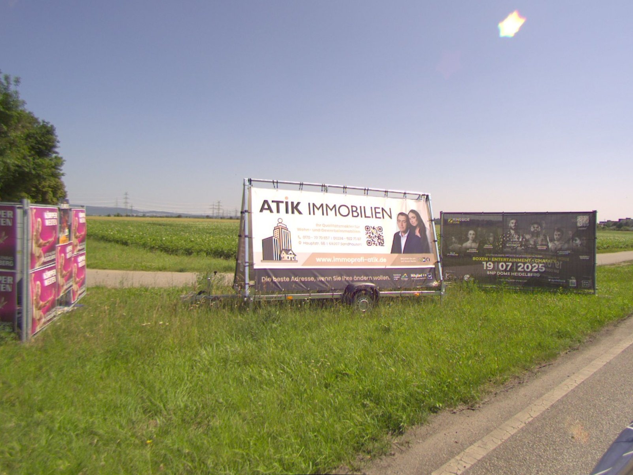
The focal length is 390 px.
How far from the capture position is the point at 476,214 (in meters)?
9.79

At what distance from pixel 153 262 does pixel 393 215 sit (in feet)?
36.5

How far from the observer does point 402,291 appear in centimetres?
700

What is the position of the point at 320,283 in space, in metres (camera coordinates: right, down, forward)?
(0.07, 0.78, 6.95)

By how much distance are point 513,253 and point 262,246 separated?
20.8 ft

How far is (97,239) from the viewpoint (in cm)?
2548

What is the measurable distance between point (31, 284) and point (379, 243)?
5553 mm

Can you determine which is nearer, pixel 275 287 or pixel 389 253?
pixel 275 287

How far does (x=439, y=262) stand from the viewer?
8108 millimetres

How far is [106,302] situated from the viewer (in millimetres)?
7528

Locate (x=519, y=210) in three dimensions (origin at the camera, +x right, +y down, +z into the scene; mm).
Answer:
(4910, -623, 9404)

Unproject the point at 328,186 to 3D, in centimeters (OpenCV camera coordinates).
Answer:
(23, -93, 746)

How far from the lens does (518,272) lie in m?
9.48

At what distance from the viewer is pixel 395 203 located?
806cm

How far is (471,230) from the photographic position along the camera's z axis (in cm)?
986

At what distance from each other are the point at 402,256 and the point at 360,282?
1191 mm

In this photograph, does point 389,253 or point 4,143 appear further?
point 4,143

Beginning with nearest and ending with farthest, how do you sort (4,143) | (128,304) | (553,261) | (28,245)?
1. (28,245)
2. (128,304)
3. (553,261)
4. (4,143)

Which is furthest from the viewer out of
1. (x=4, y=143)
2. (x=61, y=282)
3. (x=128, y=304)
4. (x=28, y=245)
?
(x=4, y=143)

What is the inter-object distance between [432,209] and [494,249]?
8.33 feet

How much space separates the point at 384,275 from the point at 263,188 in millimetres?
2756

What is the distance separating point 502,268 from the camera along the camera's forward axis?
31.6 feet
